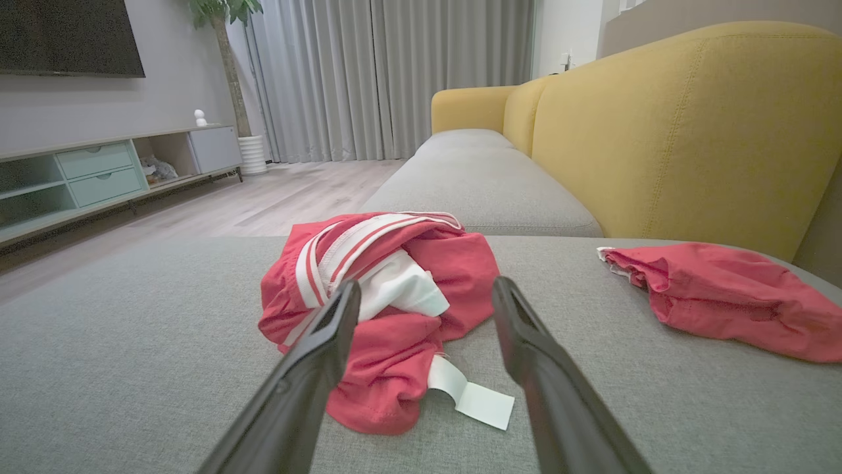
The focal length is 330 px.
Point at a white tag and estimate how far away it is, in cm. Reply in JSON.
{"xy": [483, 403], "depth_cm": 22.0}
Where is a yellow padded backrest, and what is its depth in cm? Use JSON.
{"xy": [688, 140], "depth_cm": 51.1}
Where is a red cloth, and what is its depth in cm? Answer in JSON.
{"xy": [726, 295], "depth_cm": 24.9}
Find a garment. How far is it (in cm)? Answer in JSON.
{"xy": [419, 277], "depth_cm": 23.9}
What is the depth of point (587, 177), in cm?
81.4
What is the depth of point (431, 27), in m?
3.212
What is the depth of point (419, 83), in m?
3.446
